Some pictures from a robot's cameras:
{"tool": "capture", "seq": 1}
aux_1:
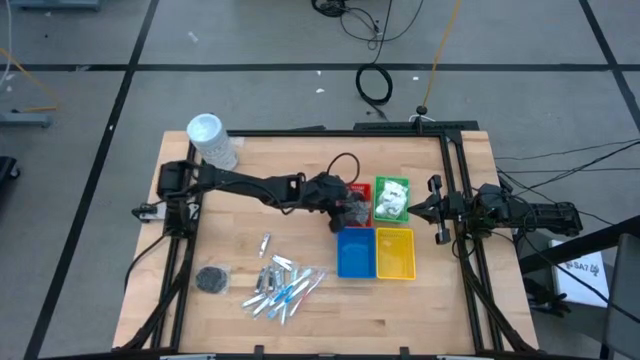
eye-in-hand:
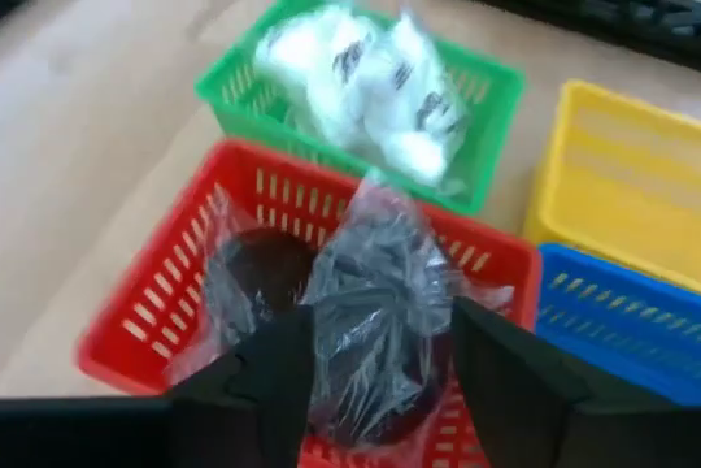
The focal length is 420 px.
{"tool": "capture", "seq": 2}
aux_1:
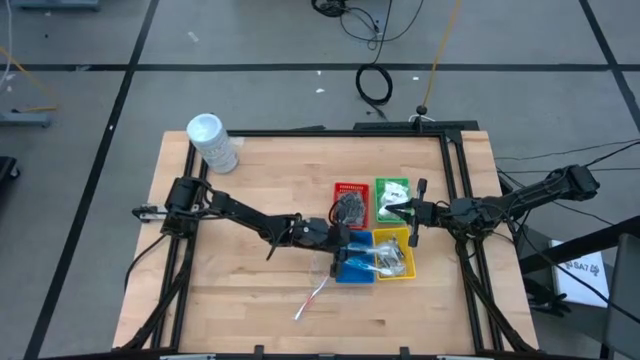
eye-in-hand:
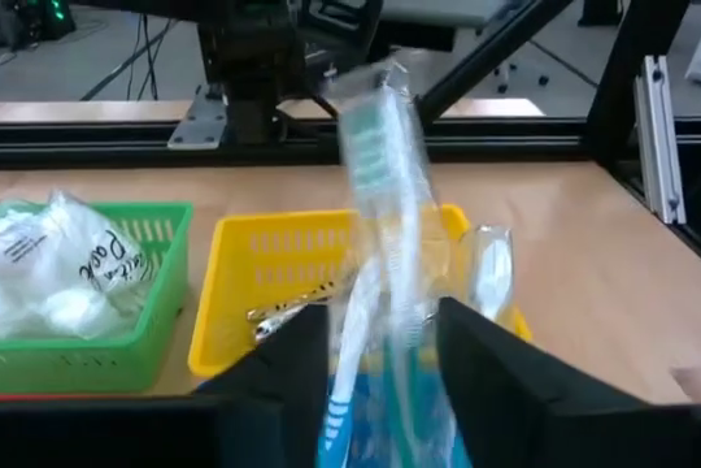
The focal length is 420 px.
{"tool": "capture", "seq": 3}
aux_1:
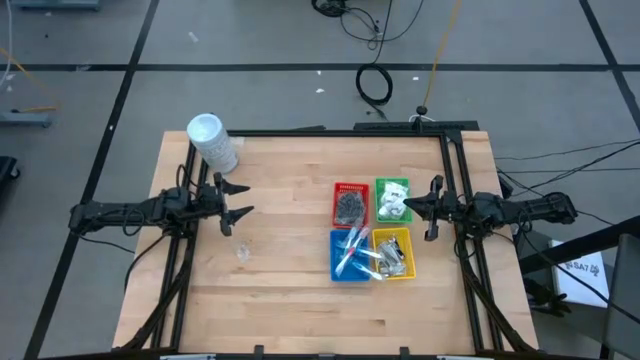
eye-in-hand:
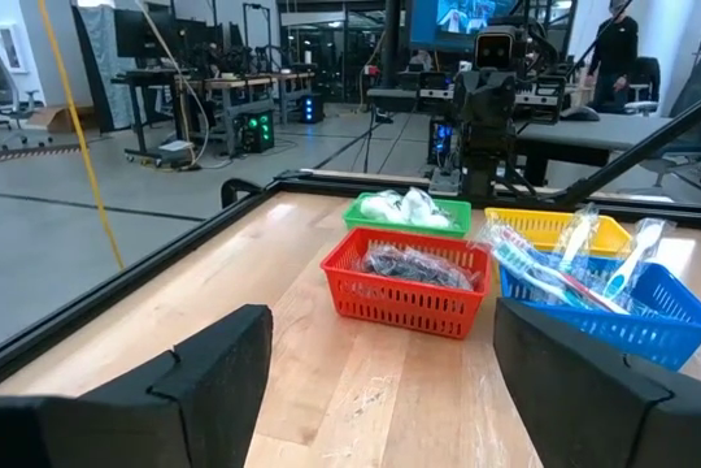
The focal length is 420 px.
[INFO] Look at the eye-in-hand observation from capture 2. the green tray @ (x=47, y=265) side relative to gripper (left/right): left
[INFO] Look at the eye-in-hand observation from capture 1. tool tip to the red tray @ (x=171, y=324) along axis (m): 0.06
